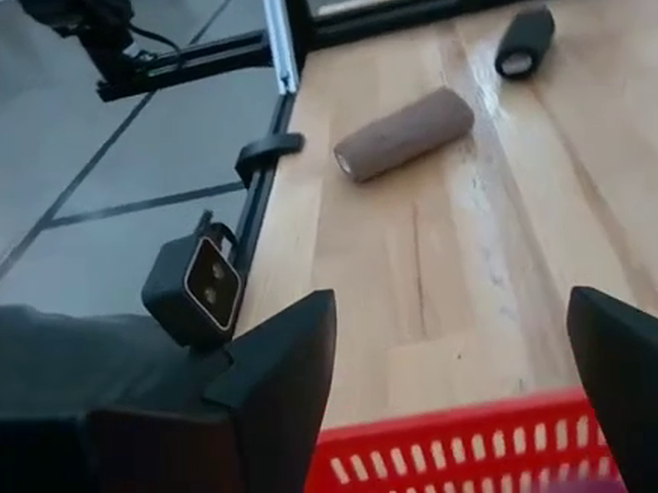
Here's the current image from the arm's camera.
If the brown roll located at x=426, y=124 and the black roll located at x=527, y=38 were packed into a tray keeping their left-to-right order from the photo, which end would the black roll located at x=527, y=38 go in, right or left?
right
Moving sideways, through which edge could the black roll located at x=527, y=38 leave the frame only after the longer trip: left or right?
left
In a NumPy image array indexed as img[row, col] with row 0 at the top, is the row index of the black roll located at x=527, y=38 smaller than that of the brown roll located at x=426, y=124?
yes
